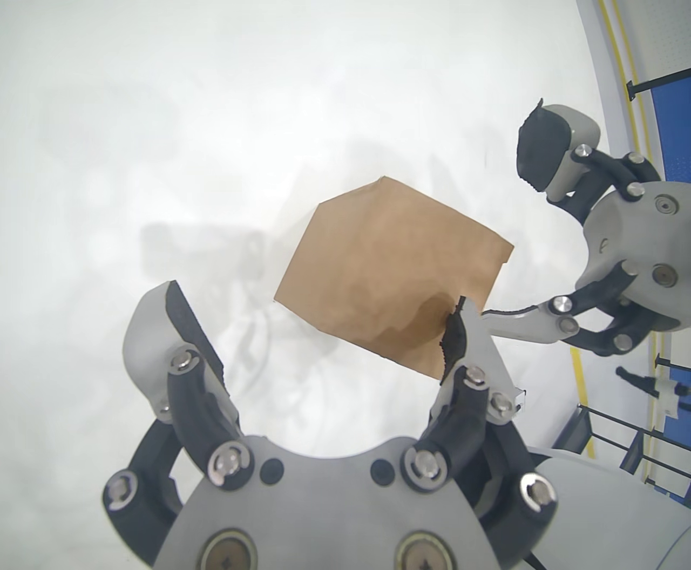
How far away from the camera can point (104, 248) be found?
13.7 centimetres

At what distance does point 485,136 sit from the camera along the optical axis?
0.851ft

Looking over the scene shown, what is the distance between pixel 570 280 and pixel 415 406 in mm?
347

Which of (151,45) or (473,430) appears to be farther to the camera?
(151,45)

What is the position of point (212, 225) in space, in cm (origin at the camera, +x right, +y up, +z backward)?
(-7.4, 4.0, -16.0)

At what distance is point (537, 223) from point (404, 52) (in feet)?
0.874

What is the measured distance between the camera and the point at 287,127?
17.2 centimetres

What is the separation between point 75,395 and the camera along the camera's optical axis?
0.139 metres

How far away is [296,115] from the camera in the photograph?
17.3 cm

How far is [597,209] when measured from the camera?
136mm

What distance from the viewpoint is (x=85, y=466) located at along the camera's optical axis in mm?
146

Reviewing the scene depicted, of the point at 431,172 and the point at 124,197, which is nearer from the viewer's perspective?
the point at 124,197

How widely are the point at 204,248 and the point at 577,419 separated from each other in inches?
103.70

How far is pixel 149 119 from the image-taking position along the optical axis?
13.8 cm

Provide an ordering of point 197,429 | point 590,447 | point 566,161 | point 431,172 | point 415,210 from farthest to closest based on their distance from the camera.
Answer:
point 590,447 > point 431,172 > point 566,161 > point 415,210 > point 197,429

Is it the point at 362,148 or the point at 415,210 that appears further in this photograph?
the point at 362,148

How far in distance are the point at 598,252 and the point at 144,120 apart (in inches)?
10.24

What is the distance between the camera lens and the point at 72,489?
0.470ft

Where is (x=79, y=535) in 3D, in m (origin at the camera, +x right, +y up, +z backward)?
(-0.169, -0.166, -0.148)

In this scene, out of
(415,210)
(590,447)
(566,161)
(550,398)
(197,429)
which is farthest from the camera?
(590,447)

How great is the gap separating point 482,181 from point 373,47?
0.166 metres

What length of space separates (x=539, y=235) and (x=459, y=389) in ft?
1.195

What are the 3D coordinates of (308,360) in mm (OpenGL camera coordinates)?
(-17, -56, -203)
